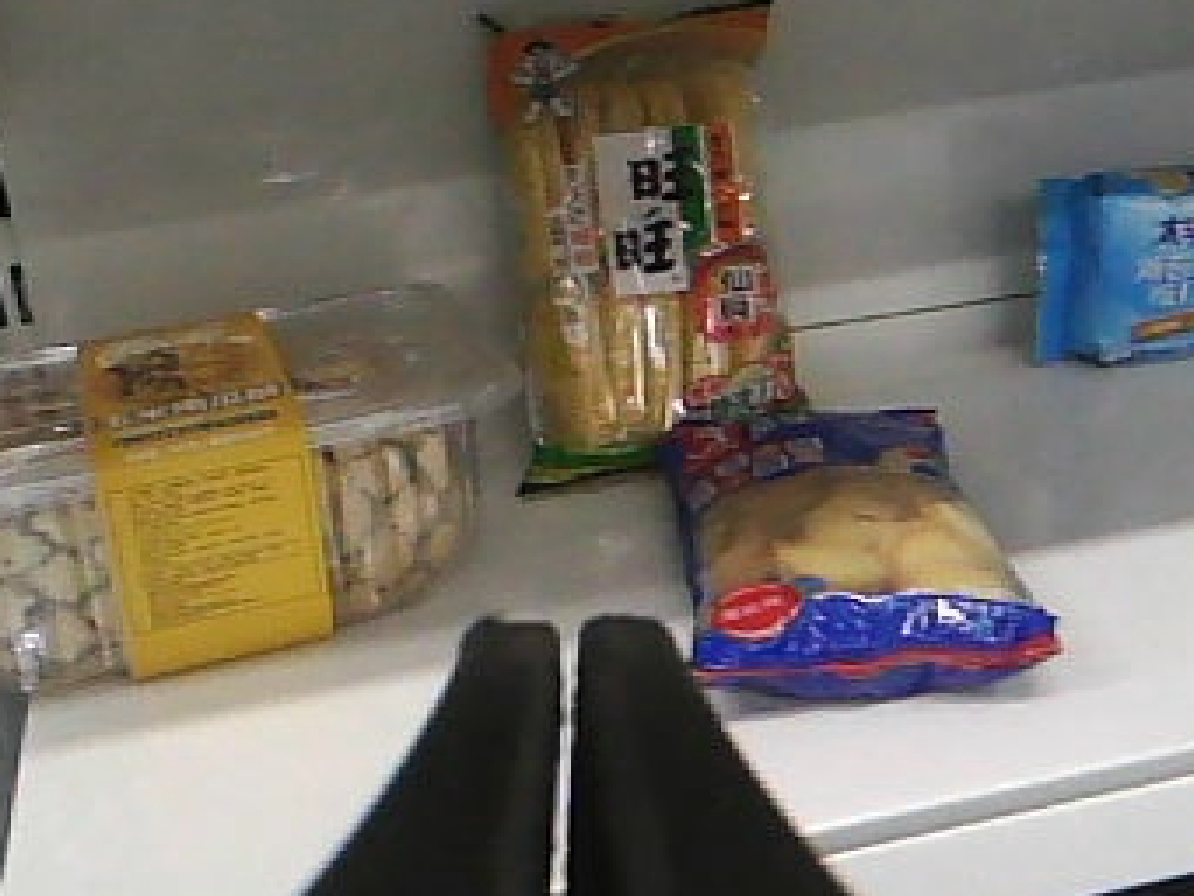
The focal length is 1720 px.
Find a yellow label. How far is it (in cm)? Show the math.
Position in the image: (208, 474)
Edges: (99, 512), (316, 471)
Size in the image = √((316 - 99)² + (512 - 471)²) = 221 px
Real size ≈ 7.2 cm
Distance = focal length · real size / size in the image = 1720 · 7.2 / 221 = 56.0 cm
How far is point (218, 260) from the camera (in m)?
0.782
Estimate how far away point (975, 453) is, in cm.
73.7
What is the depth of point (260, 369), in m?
0.634
